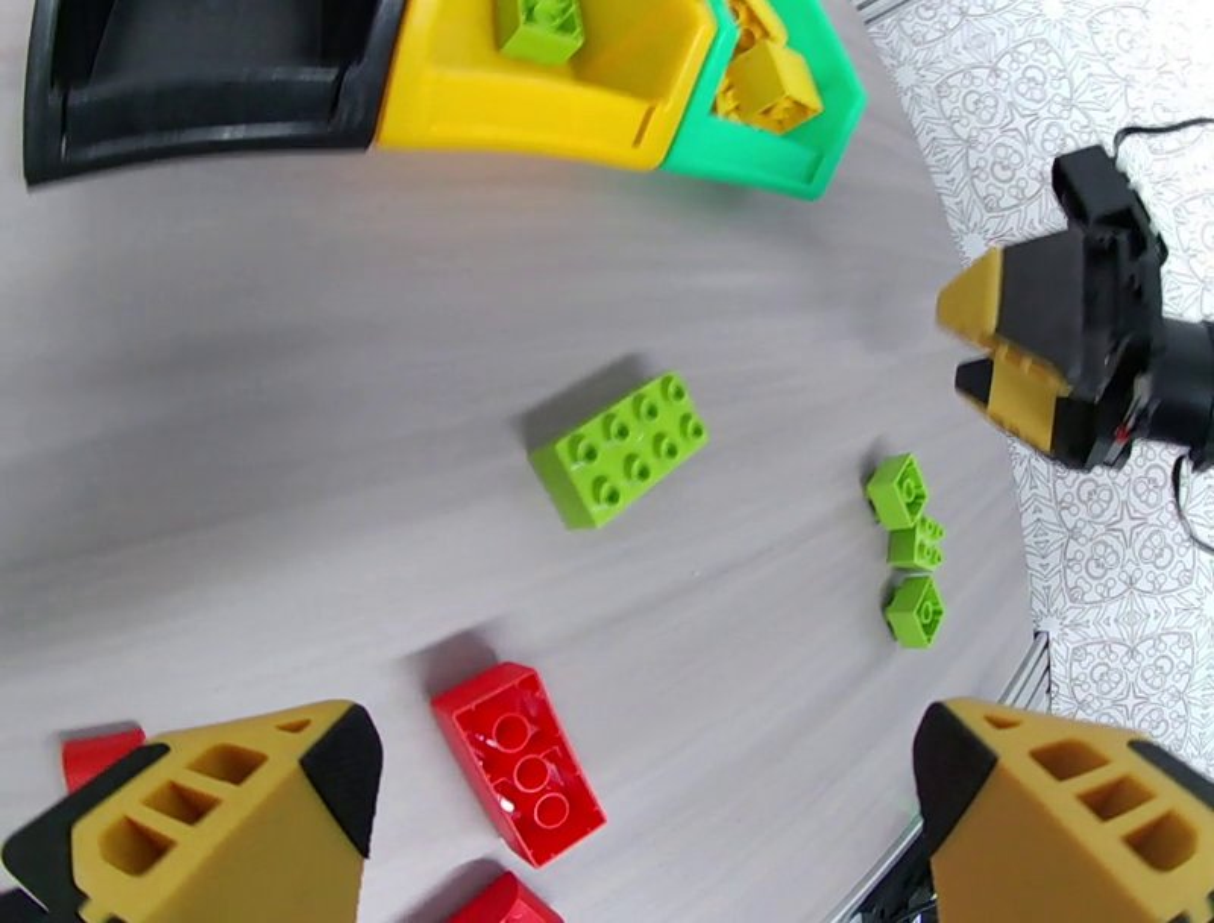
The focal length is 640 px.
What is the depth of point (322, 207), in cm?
18.6
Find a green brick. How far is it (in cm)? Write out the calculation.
Location: (609, 463)
Edge pixels: (600, 413), (647, 491)
Size in pixels = √((647 - 600)² + (491 - 413)²) = 91 px
Physical size ≈ 3.2 cm
Depth = focal length × physical size / size in pixels = 640 × 3.2 / 91 = 22.5 cm
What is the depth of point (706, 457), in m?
0.279
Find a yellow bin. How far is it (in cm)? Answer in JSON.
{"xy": [609, 107], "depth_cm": 21.1}
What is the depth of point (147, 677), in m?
0.129
